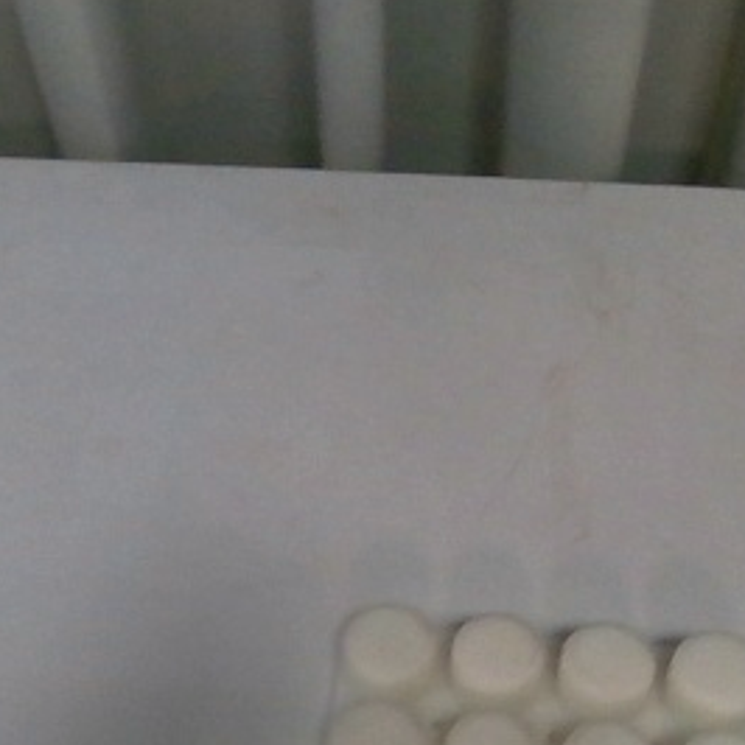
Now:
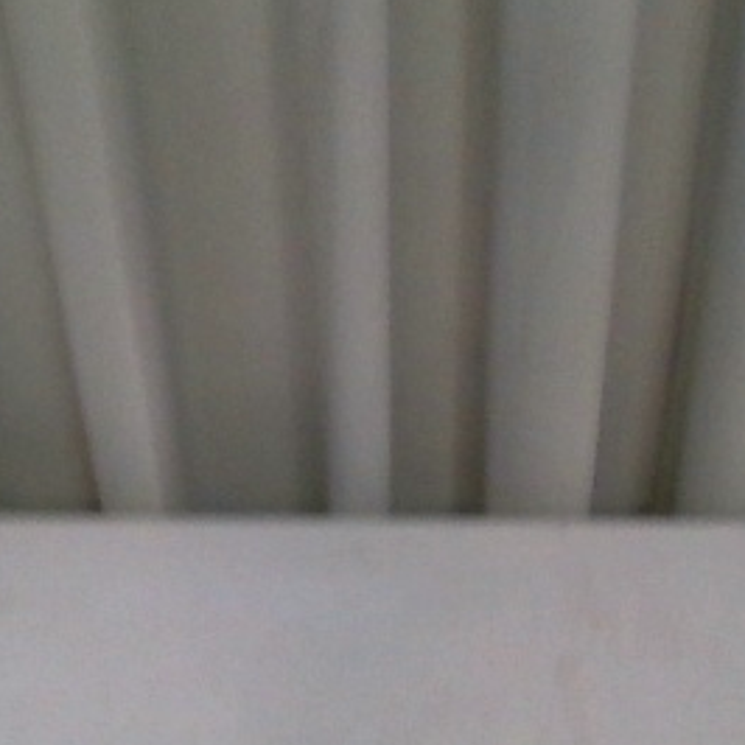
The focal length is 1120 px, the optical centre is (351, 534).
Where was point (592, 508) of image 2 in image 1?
[625, 174]
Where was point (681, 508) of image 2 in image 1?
[732, 180]
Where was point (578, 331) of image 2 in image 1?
out of view
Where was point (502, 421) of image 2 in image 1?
[521, 52]
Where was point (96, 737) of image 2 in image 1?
[8, 437]
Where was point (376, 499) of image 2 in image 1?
[366, 147]
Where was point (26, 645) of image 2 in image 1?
out of view
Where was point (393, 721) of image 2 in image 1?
[347, 431]
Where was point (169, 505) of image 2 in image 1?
[124, 145]
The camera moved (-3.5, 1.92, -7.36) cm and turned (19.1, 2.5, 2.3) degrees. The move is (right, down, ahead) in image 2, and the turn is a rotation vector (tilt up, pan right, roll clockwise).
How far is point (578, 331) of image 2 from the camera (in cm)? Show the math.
Same point in image 1: out of view, so can't triangulate
Estimated depth ≈ 56.5 cm
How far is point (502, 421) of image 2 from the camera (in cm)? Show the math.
Same point in image 1: (521, 52)
Lens distortion: small
With the camera's turn undone = (521, 52) rotated by (-19.1, -2.5, -2.3) degrees = (449, 449)
Parallax in x = 449 − 502 = -53 px
Pixels from centre = 449 − 351 = 98 px
Depth = (focal length × move right − pixels from centre × move ahead) ÷ parallax = (1120 × (-3.5) − 98 × (-7.36)) ÷ (-53) = (-3920 − (-721.28)) ÷ (-53) = -3198.72 ÷ (-53) = 60.4 cm
